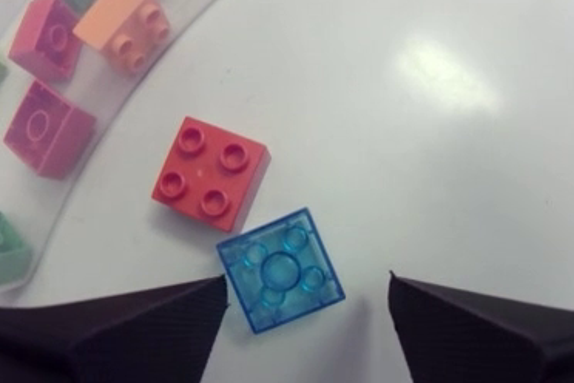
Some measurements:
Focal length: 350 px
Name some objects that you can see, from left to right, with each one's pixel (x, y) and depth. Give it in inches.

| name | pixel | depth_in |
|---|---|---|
| red toy brick | [48, 133] | 4.3 |
| orange toy brick | [212, 175] | 4.4 |
| blue translucent toy brick | [280, 271] | 4.3 |

